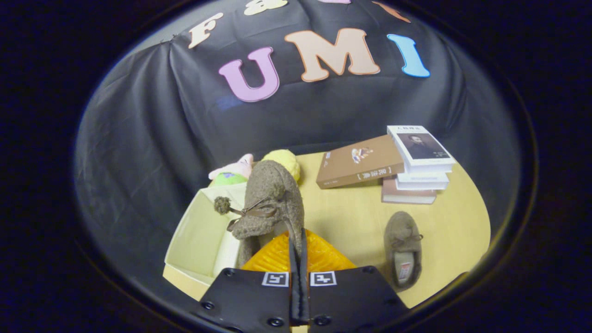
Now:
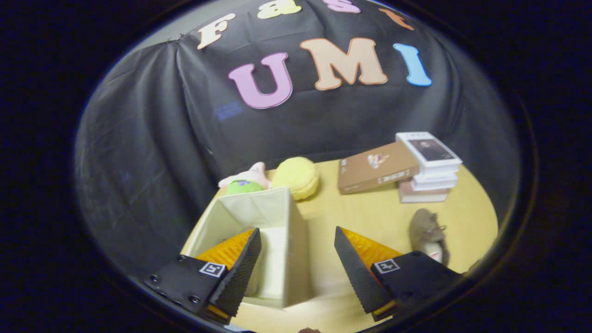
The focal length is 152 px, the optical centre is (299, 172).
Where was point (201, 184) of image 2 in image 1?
[197, 174]
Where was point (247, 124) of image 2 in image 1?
[238, 117]
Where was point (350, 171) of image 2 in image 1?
[332, 165]
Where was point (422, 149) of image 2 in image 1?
[412, 145]
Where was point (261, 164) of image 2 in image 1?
[249, 156]
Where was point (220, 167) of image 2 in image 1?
[215, 158]
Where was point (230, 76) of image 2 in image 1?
[220, 72]
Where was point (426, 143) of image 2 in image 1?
[418, 138]
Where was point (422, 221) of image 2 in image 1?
[396, 226]
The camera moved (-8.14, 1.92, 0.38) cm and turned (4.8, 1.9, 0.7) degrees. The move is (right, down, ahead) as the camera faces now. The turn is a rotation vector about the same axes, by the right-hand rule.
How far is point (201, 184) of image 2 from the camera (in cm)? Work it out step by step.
Same point in image 1: (197, 174)
Lens distortion: too large to triangulate
Depth ≈ 81.8 cm
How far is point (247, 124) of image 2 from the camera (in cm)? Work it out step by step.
Same point in image 1: (238, 117)
Lens distortion: too large to triangulate
Depth ≈ 72.9 cm
